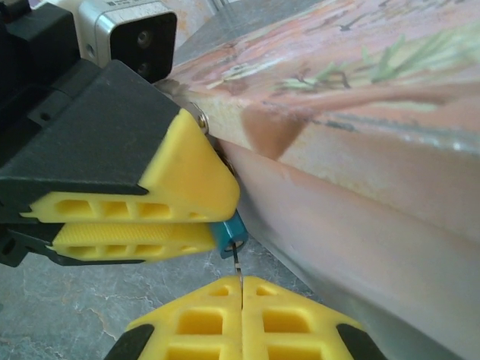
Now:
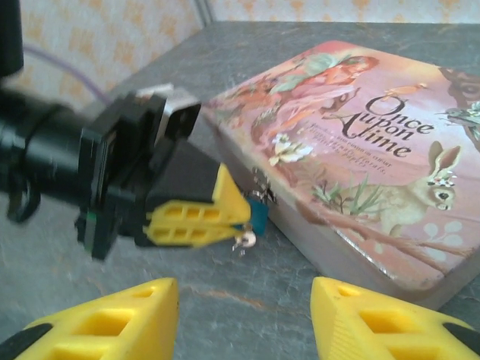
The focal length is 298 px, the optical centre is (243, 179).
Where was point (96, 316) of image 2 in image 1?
on the gripper
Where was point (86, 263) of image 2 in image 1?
[92, 290]
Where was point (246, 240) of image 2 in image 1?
moved
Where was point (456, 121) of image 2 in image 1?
out of view
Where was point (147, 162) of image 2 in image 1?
moved
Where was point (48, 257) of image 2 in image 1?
[60, 284]
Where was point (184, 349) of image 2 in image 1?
out of view
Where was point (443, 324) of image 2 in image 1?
on the gripper
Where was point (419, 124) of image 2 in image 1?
out of view
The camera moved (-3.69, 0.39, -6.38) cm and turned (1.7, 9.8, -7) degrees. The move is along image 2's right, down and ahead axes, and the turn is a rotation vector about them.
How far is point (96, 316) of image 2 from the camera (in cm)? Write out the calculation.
In image 1: it moves with the camera, so can't triangulate
Depth by eye ≈ 7.1 cm
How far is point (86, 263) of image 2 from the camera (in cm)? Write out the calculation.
In image 1: (92, 290)
Lens distortion: small
With the camera's turn undone = (92, 290) rotated by (-1.7, -9.8, 7) degrees = (3, 289)
Disparity in x = 3 − 86 = -83 px
Pixels from centre = 3 − 243 = -240 px
Depth = (focal length × move right − pixels from centre × move ahead) / disparity = (298 × (-3.69) − (-240) × (-6.38)) / (-83) = (-1099.62 − 1531.2) / (-83) = -2630.82 / (-83) = 31.7 cm
